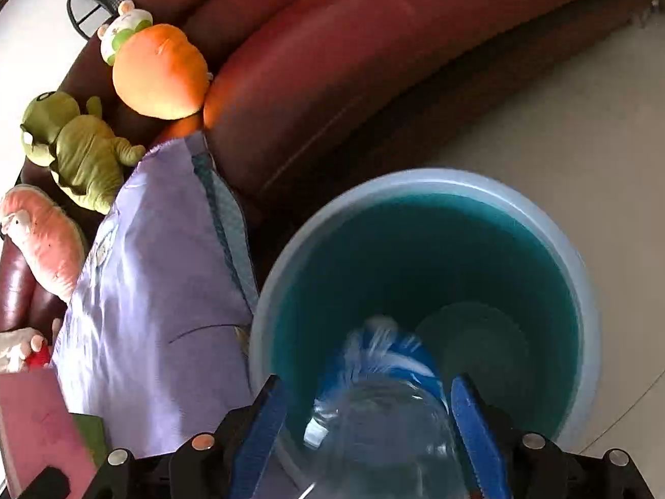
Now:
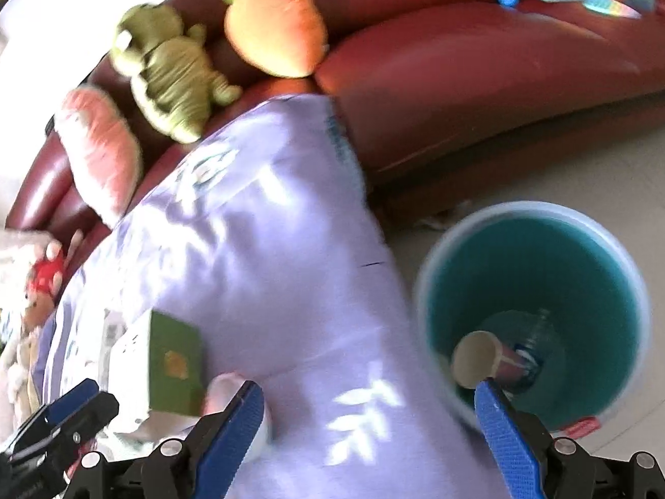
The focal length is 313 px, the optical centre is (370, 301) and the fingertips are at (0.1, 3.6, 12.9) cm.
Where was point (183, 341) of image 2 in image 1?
[91, 436]
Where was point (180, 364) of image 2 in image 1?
[90, 458]
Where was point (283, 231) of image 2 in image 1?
[128, 314]
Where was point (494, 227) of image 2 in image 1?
[353, 222]
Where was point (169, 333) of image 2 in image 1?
[81, 430]
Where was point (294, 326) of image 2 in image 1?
[139, 414]
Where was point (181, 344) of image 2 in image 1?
[89, 439]
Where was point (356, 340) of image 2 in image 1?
[167, 429]
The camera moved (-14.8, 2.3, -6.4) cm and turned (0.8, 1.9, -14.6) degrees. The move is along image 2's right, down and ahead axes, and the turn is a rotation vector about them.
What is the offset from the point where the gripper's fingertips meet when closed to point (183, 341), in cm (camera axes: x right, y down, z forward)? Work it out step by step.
In image 1: (91, 436)
Lens distortion: too large to triangulate
Depth: about 25.2 cm
Right of the camera: about -17.3 cm
Down from the camera: about 3.7 cm
From the fingertips = (right, down, depth) - fingertips = (-17.3, 3.7, 25.2) - (0.1, 3.6, 12.9) = (-17.4, 0.1, 12.3) cm
Would closing now pinch that exact spot? no
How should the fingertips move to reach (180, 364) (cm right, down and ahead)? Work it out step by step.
In image 1: (90, 458)
Lens distortion: too large to triangulate
Depth: about 23.8 cm
Right of the camera: about -16.8 cm
Down from the camera: about 5.6 cm
From the fingertips = (right, down, depth) - fingertips = (-16.8, 5.6, 23.8) - (0.1, 3.6, 12.9) = (-16.9, 2.0, 10.9) cm
Would closing now pinch that exact spot? no
